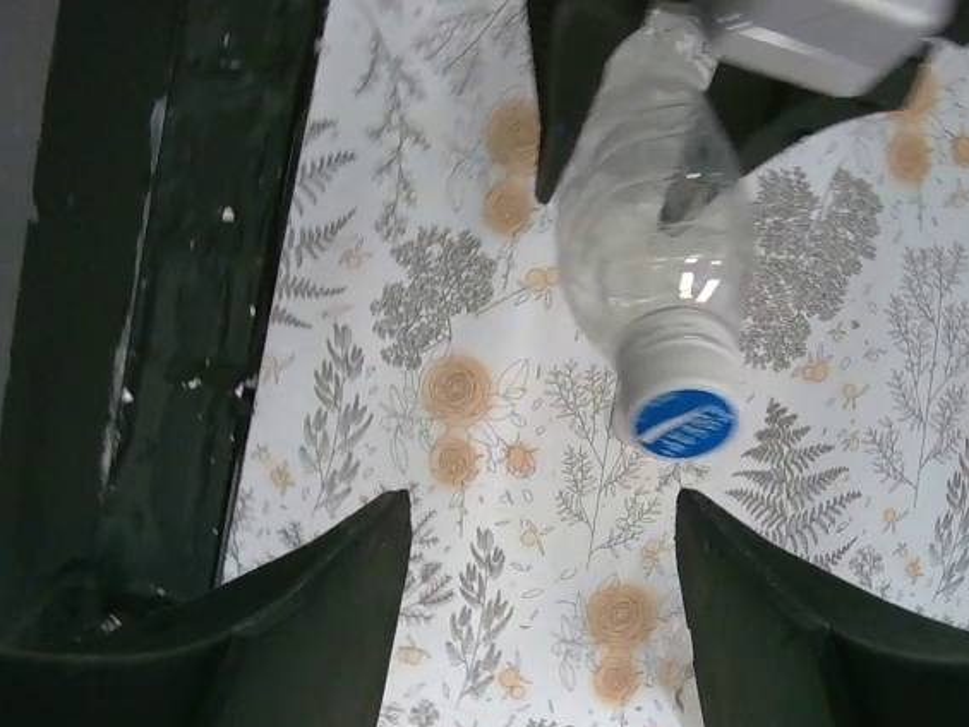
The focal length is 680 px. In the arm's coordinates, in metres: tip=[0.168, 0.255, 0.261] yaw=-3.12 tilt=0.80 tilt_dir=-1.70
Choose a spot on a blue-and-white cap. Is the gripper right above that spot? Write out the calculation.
Blue-and-white cap: at (685, 419)
Where the gripper would land: (483, 419)
Error right in the picture ~ 0.034 m
Error up in the picture ~ 0.018 m
Picture right, in the arm's axes = (cos(yaw), sin(yaw)) = (cos(-3.12), sin(-3.12)) = (-1.000, -0.022)
Picture up, in the arm's axes = (-sin(yaw), cos(yaw)) = (0.022, -1.000)
Move = error right * picture right + error up * picture up = 0.034 * (-1.000, -0.022) + 0.018 * (0.022, -1.000) = (-0.034, -0.019) m
New position = tip + move = (0.168, 0.255) + (-0.034, -0.019) = (0.134, 0.236) m
Length of the move = sqrt((-0.034)**2 + (-0.019)**2) = 0.039 m
Lined up (within 0.02 m)? 0.039 >= 0.02, so no
